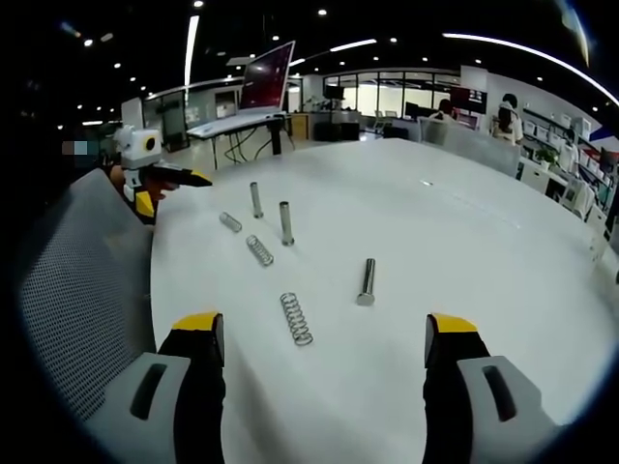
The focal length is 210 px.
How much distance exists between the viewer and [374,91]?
4680mm

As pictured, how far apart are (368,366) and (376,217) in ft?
0.781

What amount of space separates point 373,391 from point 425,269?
15.7 cm

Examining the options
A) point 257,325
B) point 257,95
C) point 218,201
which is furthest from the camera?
point 257,95

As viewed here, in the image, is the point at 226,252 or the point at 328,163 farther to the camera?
the point at 328,163

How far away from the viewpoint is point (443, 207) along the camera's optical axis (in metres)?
0.356

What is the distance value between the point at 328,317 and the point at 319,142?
4648 mm

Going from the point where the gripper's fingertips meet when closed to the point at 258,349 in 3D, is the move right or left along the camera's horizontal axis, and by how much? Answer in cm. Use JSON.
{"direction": "left", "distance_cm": 5.4}

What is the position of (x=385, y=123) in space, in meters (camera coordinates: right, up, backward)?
(1.661, 2.599, -4.340)

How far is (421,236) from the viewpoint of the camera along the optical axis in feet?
0.907

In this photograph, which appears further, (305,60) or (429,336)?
(305,60)

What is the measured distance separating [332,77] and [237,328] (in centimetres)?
682.6

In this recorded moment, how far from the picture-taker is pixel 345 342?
0.153m

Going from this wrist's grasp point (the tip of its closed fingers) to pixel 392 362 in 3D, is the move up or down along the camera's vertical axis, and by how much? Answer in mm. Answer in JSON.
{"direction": "down", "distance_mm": 46}

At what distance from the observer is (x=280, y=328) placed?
16.7 centimetres

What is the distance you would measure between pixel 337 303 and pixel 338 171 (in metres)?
0.407

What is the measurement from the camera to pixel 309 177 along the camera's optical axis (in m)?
0.492

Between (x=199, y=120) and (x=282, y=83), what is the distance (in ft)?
18.838

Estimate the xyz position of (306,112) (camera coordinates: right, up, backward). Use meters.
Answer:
(-0.282, 2.935, -4.552)

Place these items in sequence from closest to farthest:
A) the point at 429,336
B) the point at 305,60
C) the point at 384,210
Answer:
the point at 429,336
the point at 384,210
the point at 305,60

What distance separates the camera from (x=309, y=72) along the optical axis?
4.989 metres

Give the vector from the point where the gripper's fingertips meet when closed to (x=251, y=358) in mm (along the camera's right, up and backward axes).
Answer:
(-58, -45, -14)

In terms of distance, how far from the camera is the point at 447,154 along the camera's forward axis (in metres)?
0.860

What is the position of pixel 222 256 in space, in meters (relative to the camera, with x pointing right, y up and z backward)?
(-0.125, -0.036, -0.250)

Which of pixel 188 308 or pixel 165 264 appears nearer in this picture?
pixel 188 308

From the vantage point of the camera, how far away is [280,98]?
50.5cm

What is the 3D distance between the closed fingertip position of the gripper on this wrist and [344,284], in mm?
87
